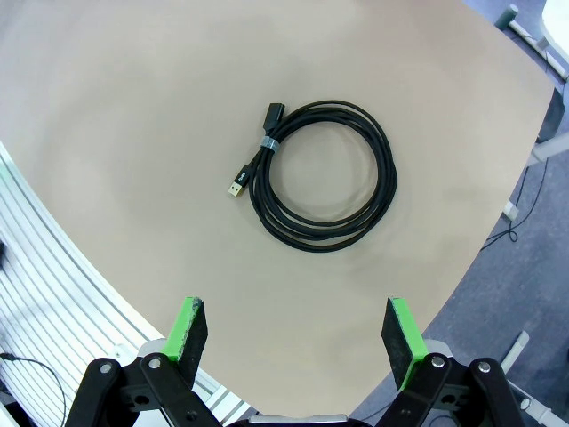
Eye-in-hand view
Question: what is distance of the point at (284, 249) to the camera
Give it in mm.
Answer: 334 mm.

Question: Give the 3D distance separating the point at (284, 249) and the point at (413, 342). Give it in mm.
Answer: 243 mm.

Question: How far does the point at (160, 21) lie from the point of view of this shot (mm)?
Answer: 363 mm.

